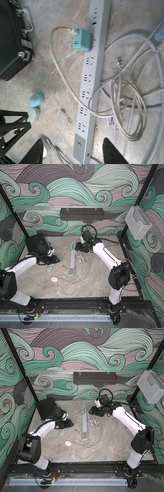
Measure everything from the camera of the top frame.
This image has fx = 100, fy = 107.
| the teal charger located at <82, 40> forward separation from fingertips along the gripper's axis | 0.189 metres |
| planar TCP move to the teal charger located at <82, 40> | Right: 0.025 metres / up: 0.072 metres |
